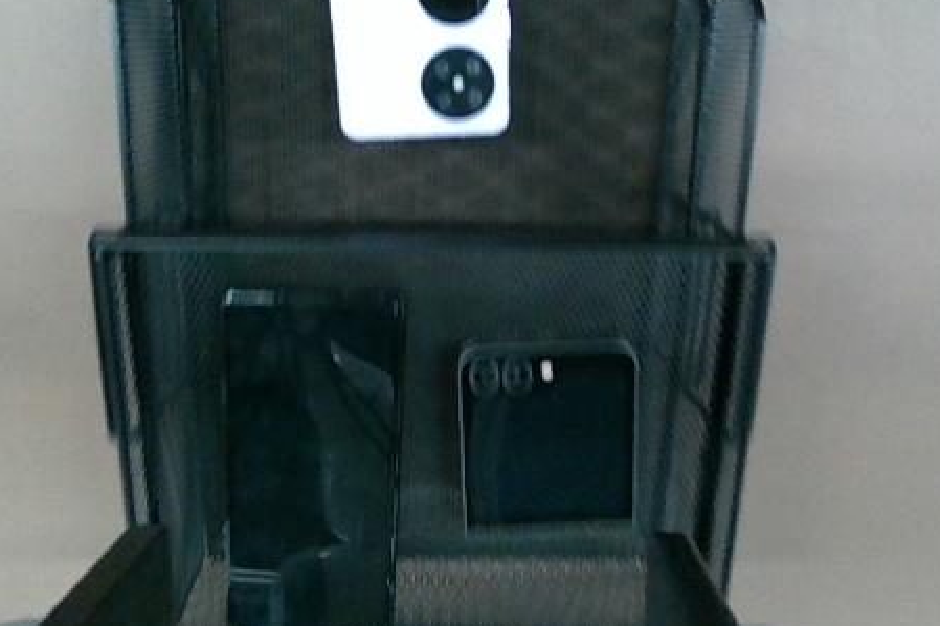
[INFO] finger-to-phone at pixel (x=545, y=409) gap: 16.2 centimetres
